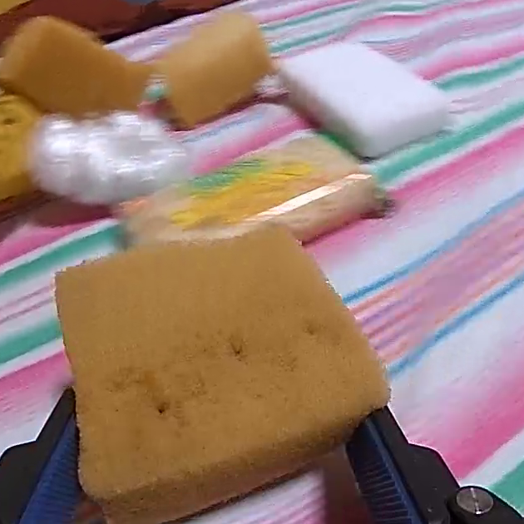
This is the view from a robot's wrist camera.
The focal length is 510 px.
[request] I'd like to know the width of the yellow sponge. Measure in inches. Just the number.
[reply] 2.5
